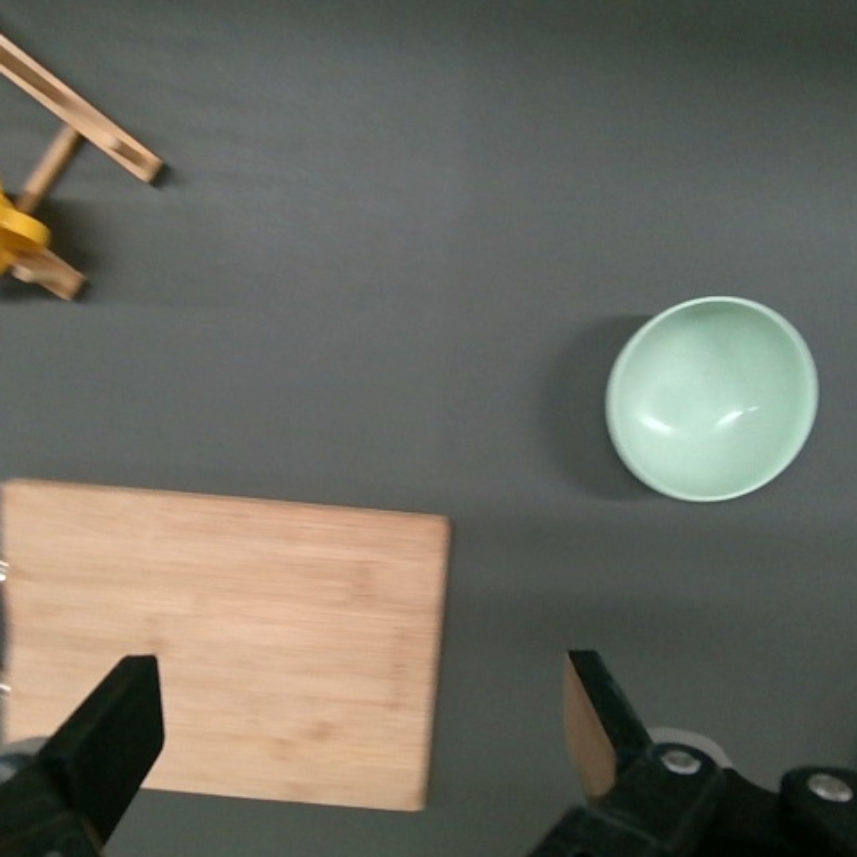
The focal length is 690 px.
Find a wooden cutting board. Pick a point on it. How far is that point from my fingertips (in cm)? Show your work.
Where the fingertips would meet: pixel (365, 697), depth ≈ 16.4 cm
Wooden cutting board: pixel (290, 616), depth ≈ 51.9 cm
Forward = object depth - fingertip depth = 51.9 - 16.4 = 35.5 cm
Right of the fingertips ≈ -7.9 cm
Down from the fingertips ≈ 7.4 cm
Straight-line distance = √(forward² + right² + down²) = √(35.5² + (-7.9)² + 7.4²) = 37.1 cm
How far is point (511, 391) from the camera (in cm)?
50.3
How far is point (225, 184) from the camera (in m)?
0.487
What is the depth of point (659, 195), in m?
0.482
